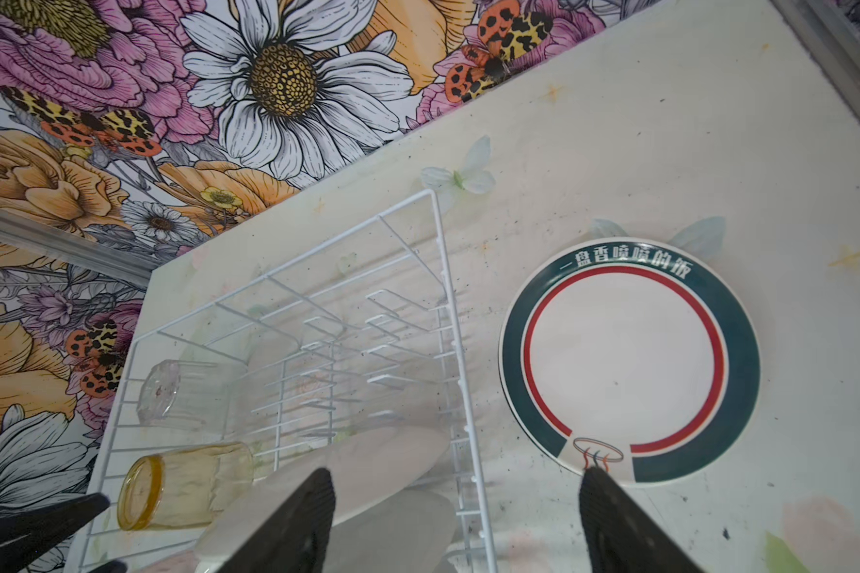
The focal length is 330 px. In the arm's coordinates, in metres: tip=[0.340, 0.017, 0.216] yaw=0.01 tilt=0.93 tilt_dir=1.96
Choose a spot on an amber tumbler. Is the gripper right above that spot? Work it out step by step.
Amber tumbler: pixel (186, 485)
Going straight down, the gripper lands at: (560, 454)
Error right in the picture ~ -0.373 m
Error up in the picture ~ -0.029 m
Picture right, in the arm's axes = (cos(yaw), sin(yaw)) = (cos(0.01), sin(0.01)) = (1.000, 0.010)
Picture up, in the arm's axes = (-sin(yaw), cos(yaw)) = (-0.010, 1.000)
Move = error right * picture right + error up * picture up = -0.373 * (1.000, 0.010) + (-0.029) * (-0.010, 1.000) = (-0.373, -0.033) m
Goal = tip + move = (0.340, 0.017) + (-0.373, -0.033) = (-0.033, -0.016) m
Length of the move = sqrt((-0.373)**2 + (-0.033)**2) = 0.374 m
Lined up (within 0.02 m)? 0.374 >= 0.02, so no
